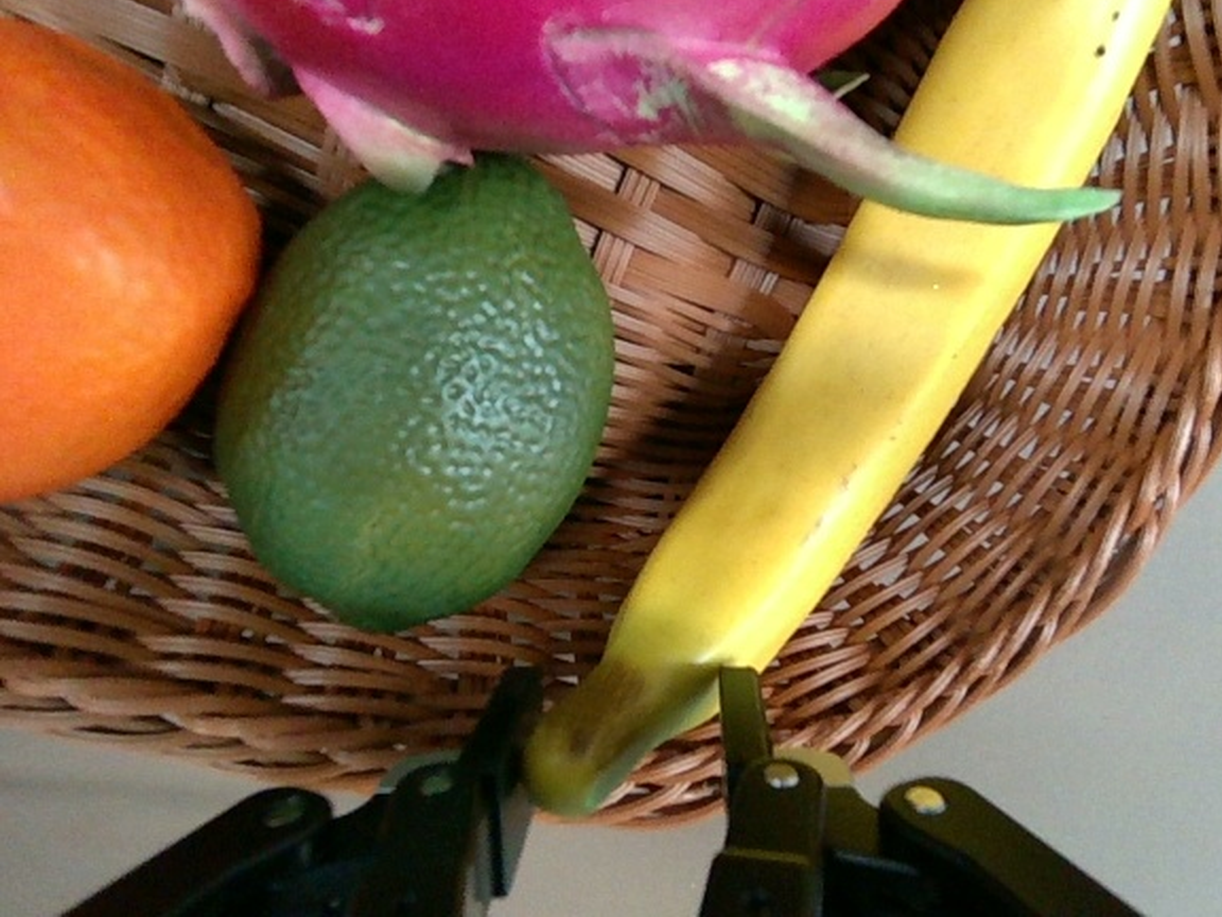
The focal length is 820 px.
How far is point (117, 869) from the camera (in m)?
0.214
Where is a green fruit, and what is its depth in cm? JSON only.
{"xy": [416, 385], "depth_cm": 12.7}
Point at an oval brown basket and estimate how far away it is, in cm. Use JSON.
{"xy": [149, 635], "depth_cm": 14.5}
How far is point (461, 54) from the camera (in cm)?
9.1
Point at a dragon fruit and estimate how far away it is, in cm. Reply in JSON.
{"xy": [450, 26], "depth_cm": 8.8}
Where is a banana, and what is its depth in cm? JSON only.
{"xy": [1040, 58], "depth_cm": 14.3}
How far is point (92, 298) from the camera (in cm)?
10.6
